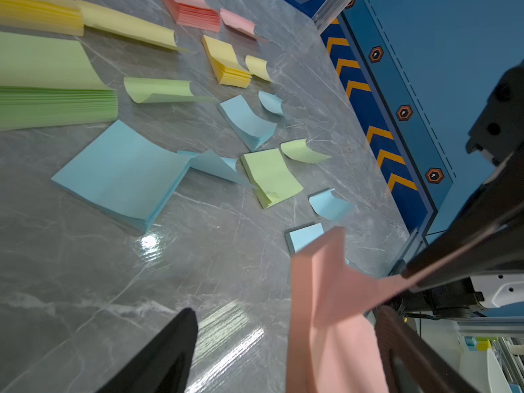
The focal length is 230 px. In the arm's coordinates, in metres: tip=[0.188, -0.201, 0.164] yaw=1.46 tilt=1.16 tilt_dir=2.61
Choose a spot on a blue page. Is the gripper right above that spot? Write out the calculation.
Blue page: at (124, 173)
Spot straight below the gripper: (167, 325)
Error right in the picture ~ -0.068 m
Error up in the picture ~ 0.114 m
Picture right, in the arm's axes = (cos(yaw), sin(yaw)) = (cos(1.46), sin(1.46)) = (0.111, 0.994)
Picture up, in the arm's axes = (-sin(yaw), cos(yaw)) = (-0.994, 0.111)
Move = error right * picture right + error up * picture up = -0.068 * (0.111, 0.994) + 0.114 * (-0.994, 0.111) = (-0.121, -0.055) m
New position = tip + move = (0.188, -0.201) + (-0.121, -0.055) = (0.067, -0.256) m
Distance to move = sqrt((-0.121)**2 + (-0.055)**2) = 0.133 m
Lined up (within 0.02 m)? 0.133 >= 0.02, so no
